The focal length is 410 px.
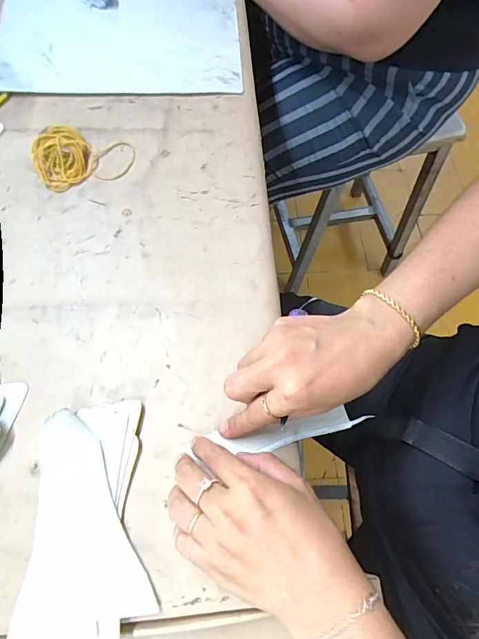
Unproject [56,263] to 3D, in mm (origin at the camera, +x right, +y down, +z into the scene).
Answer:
(-171, -52, 383)

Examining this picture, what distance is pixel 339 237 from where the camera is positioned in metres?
1.243

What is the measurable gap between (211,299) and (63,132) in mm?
237

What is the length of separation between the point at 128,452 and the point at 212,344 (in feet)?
0.367

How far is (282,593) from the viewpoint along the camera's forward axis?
0.766ft

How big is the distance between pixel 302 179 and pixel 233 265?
39.1 cm

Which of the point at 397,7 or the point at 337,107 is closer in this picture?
the point at 397,7

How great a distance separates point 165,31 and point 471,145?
1.470 meters

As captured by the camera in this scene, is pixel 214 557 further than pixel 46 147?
No

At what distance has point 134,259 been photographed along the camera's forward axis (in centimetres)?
39.4

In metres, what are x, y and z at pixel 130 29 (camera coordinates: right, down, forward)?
(-0.138, -0.369, 0.519)

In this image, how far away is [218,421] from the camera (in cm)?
33.6

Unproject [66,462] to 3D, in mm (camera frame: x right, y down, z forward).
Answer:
(-130, 108, 306)

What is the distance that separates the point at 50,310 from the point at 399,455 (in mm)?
336

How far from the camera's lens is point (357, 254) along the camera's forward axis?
1255 millimetres

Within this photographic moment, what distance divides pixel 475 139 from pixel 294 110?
51.60 inches

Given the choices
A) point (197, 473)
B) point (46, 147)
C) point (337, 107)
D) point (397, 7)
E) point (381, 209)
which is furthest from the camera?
point (381, 209)

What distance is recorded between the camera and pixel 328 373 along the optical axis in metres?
0.282

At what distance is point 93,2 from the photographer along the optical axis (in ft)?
1.731

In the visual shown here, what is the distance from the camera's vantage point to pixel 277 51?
686mm

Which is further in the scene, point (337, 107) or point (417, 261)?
point (337, 107)

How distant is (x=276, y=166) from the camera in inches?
27.26

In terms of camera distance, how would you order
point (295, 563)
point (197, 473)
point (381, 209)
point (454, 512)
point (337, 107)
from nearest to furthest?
point (295, 563) < point (197, 473) < point (454, 512) < point (337, 107) < point (381, 209)
